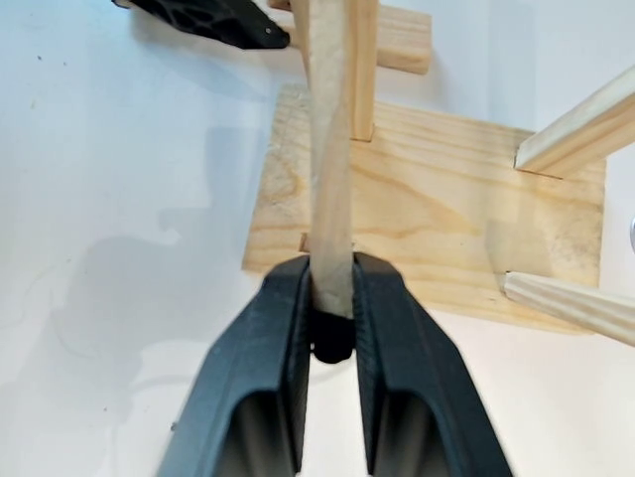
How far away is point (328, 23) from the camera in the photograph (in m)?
0.080

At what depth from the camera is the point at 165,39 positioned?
0.744 feet

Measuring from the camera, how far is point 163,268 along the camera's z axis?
0.690 feet

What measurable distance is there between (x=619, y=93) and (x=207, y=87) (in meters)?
0.243

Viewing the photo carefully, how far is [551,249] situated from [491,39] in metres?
0.177

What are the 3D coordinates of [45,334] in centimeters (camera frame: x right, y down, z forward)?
(-18.6, 5.4, 20.1)

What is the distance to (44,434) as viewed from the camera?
0.637ft

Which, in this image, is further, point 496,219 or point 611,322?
point 496,219

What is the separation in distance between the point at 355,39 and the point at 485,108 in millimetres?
168

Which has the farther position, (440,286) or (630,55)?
(630,55)

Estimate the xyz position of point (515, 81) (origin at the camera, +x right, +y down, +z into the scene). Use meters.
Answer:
(0.155, -0.137, 0.241)

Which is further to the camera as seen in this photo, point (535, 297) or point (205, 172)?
point (205, 172)

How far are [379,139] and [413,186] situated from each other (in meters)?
0.039

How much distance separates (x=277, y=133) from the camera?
20.4cm

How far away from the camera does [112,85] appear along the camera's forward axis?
22.1cm

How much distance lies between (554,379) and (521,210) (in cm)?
12.5

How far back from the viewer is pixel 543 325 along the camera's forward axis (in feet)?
0.645

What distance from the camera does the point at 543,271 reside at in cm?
19.9

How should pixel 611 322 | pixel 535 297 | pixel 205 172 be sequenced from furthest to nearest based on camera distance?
pixel 205 172 > pixel 535 297 > pixel 611 322

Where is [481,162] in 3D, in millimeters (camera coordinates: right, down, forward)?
(108, -61, 205)

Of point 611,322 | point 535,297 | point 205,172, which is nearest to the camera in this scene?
point 611,322

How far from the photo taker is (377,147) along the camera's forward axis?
0.665 ft

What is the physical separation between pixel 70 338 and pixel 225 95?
20.1 centimetres
